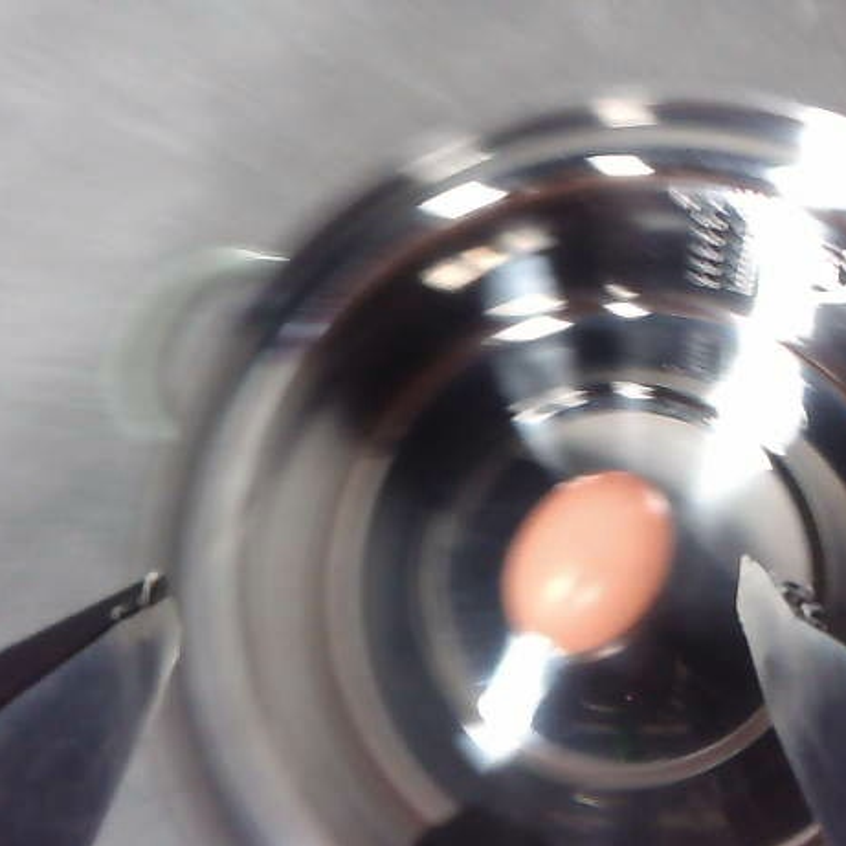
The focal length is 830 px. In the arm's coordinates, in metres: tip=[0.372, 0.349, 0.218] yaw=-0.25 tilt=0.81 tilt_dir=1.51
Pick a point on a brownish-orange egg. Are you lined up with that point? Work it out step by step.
Brownish-orange egg: at (588, 560)
Spot straight below the gripper: (556, 708)
Gap right in the picture ~ 0.016 m
Gap up in the picture ~ 0.033 m
Picture right, in the arm's axes = (cos(yaw), sin(yaw)) = (cos(-0.25), sin(-0.25)) = (0.969, -0.247)
Picture up, in the arm's axes = (-sin(yaw), cos(yaw)) = (0.247, 0.969)
Move = gap right * picture right + gap up * picture up = 0.016 * (0.969, -0.247) + 0.033 * (0.247, 0.969) = (0.024, 0.028) m
Goal = tip + move = (0.372, 0.349) + (0.024, 0.028) = (0.396, 0.377) m
Length of the move = sqrt(0.024**2 + 0.028**2) = 0.037 m
Lined up (within 0.02 m)? 0.037 >= 0.02, so no
